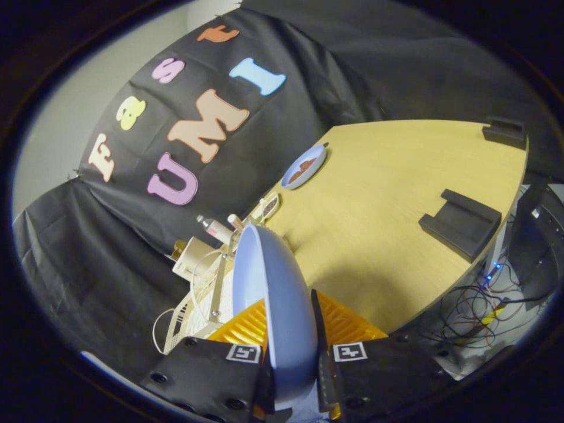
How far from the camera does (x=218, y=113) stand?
83.0cm

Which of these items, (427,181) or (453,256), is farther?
(427,181)

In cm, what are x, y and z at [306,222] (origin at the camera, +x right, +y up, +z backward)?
(5.6, -3.0, -43.3)

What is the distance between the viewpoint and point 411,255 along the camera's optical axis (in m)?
0.184

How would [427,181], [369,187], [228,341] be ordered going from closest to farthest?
[228,341] < [427,181] < [369,187]

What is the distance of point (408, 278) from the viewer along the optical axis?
0.168 m

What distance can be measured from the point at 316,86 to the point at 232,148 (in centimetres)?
56.6

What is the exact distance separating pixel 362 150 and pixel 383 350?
0.522 m

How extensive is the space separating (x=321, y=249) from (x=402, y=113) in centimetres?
91.2

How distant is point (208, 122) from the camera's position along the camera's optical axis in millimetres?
849

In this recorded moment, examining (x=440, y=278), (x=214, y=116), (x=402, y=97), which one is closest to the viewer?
(x=440, y=278)

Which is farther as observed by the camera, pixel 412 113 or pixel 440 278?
pixel 412 113

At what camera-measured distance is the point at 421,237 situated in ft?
0.617

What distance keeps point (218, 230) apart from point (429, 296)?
72.6 centimetres

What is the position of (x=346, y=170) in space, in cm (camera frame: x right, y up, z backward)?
(16.3, 12.1, -45.9)

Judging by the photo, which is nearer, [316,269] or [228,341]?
[228,341]

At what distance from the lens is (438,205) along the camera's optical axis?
7.46 inches

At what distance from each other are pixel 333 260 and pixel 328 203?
0.568 ft

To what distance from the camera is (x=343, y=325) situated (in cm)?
8.5

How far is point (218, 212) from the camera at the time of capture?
1103 mm

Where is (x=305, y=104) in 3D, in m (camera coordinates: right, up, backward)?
(0.099, 0.606, -0.802)

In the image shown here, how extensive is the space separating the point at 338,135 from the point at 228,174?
0.606 meters

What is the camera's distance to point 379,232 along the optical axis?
0.251 m
